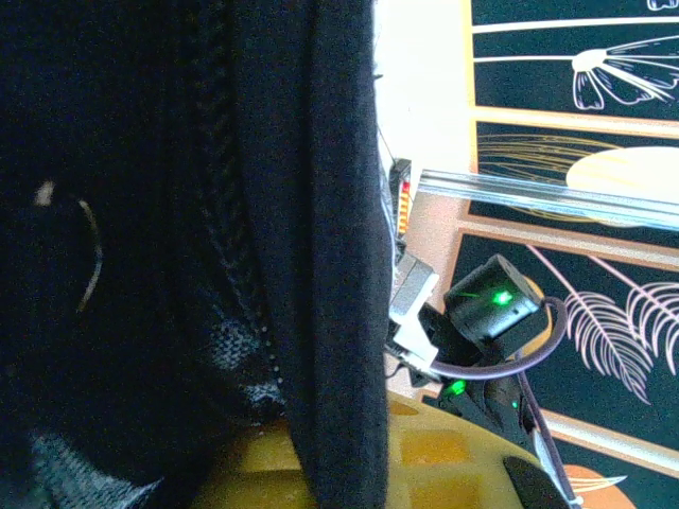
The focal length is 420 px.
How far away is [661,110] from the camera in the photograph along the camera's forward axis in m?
0.546

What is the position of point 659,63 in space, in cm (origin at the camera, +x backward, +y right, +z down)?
(-47.4, 36.7, -22.1)

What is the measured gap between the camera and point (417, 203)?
37.17 inches

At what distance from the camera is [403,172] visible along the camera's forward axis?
707mm

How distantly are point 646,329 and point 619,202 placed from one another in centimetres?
24.3

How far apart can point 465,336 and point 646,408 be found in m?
0.624

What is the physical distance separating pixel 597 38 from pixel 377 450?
0.562m

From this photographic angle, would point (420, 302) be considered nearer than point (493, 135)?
Yes

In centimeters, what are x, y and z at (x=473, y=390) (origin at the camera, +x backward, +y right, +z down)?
(-33.7, 11.0, 10.8)

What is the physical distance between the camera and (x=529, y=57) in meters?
0.522

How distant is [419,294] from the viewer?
0.870 feet

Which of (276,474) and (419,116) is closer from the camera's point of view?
(276,474)

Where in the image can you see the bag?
[160, 212]

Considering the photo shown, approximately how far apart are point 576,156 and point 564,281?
0.250 meters

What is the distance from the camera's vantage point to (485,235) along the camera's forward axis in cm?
88.7

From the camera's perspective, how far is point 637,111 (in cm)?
56.1

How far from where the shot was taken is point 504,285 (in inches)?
12.68

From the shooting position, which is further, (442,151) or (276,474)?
(442,151)
